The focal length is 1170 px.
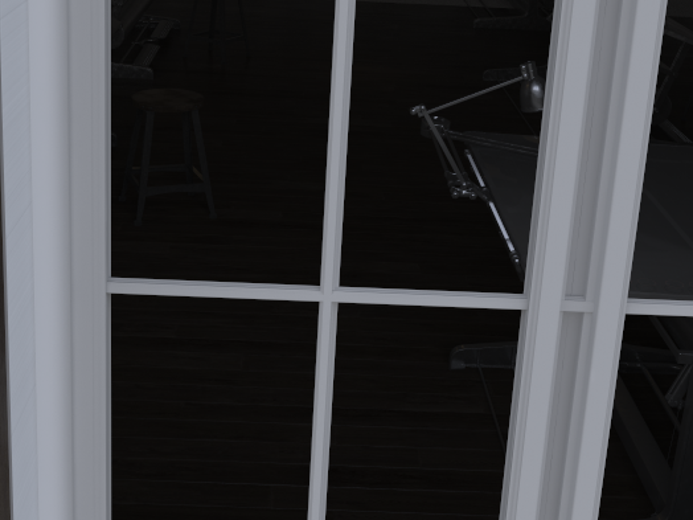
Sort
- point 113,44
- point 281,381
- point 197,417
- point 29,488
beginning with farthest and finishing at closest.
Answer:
point 113,44 > point 281,381 > point 197,417 > point 29,488

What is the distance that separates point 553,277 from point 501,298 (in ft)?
0.25

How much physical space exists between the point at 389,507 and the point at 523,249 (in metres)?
0.83

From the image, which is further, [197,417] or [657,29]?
[197,417]

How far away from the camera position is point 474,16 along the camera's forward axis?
1035cm

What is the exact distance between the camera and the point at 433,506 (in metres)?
3.21

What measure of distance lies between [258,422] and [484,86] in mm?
4708

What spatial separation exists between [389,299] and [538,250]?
202 millimetres

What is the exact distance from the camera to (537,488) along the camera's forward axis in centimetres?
163

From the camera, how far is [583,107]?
4.68 ft

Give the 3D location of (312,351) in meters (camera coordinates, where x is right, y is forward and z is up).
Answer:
(-0.11, 4.02, -0.31)

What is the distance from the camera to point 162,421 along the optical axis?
3.54 metres

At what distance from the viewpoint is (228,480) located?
3.26 metres

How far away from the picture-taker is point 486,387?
3816 millimetres

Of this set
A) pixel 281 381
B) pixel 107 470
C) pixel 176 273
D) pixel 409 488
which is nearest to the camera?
pixel 107 470

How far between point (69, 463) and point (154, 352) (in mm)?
2386

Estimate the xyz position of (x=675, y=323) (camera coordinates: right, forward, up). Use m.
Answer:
(0.98, 3.54, -0.19)

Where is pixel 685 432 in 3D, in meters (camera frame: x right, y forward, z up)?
(0.82, 2.89, -0.41)

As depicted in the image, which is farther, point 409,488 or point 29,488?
point 409,488

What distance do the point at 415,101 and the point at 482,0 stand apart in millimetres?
4276

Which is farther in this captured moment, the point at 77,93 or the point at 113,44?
the point at 113,44

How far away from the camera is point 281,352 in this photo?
4.00 metres

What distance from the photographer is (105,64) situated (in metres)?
1.40
